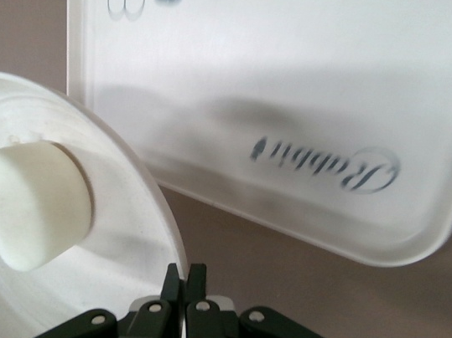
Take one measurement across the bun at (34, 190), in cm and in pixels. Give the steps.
True size: about 6.2 cm
Endpoints: (21, 143), (53, 258)
Size in the image = sqrt((53 - 21)^2 + (258 - 143)^2) = 119 px
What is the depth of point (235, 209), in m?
0.235
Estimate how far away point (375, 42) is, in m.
0.170
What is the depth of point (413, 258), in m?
0.169
